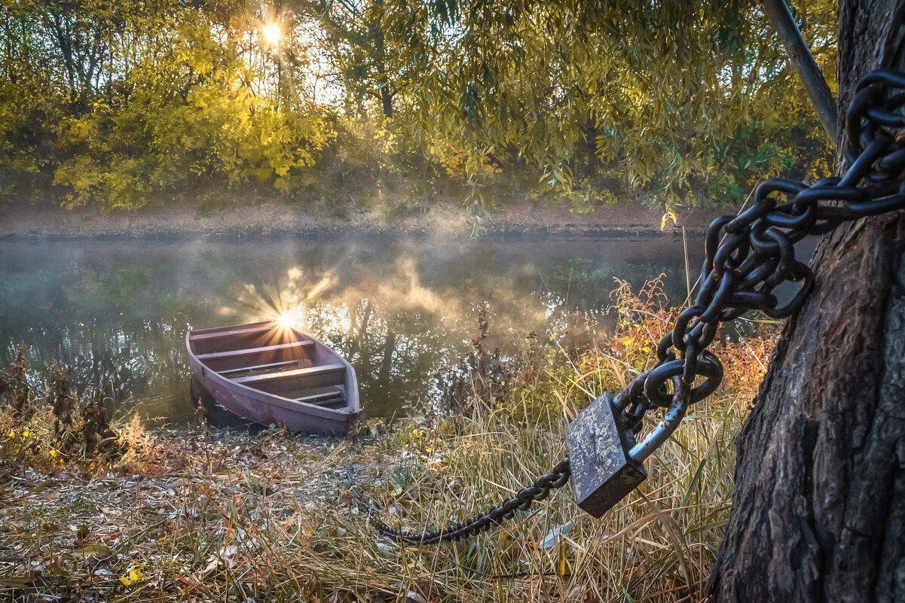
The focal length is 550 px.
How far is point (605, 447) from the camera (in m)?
1.131
